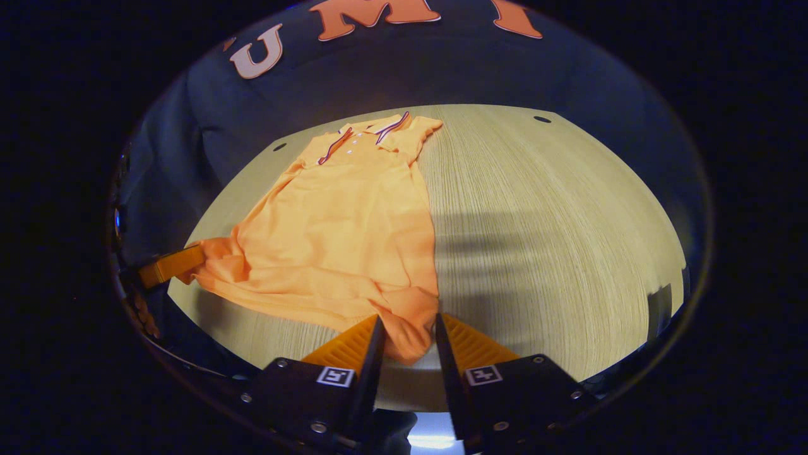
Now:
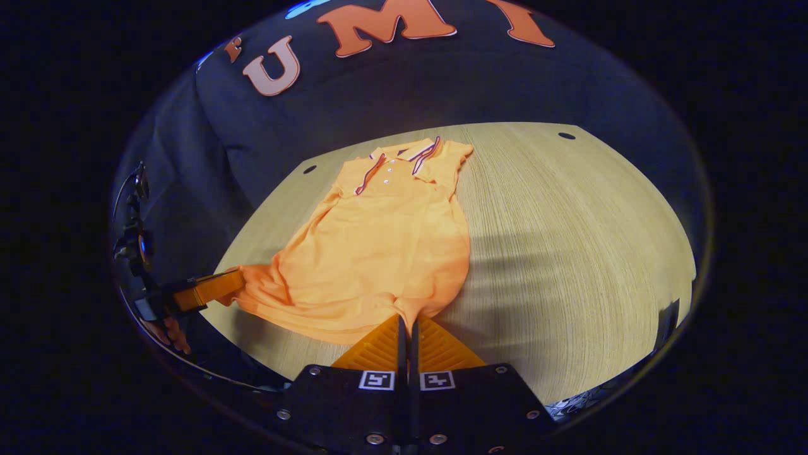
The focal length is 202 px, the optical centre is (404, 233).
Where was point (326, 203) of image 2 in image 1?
[288, 174]
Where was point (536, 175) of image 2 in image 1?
[505, 148]
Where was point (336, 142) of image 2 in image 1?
[308, 121]
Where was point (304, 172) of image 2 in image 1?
[274, 150]
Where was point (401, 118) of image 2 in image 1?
[374, 98]
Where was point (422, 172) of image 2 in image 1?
[386, 142]
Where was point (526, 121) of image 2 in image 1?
[502, 105]
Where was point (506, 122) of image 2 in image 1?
[481, 105]
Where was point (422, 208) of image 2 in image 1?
[381, 174]
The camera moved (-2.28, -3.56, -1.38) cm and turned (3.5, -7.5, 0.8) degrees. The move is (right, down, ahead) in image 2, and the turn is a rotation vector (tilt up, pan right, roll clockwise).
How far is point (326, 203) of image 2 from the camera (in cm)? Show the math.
Match in image 1: (288, 174)
Lens distortion: too large to triangulate
Depth ≈ 36.2 cm
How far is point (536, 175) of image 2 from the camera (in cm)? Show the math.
Match in image 1: (505, 148)
Lens distortion: too large to triangulate
Depth ≈ 28.1 cm
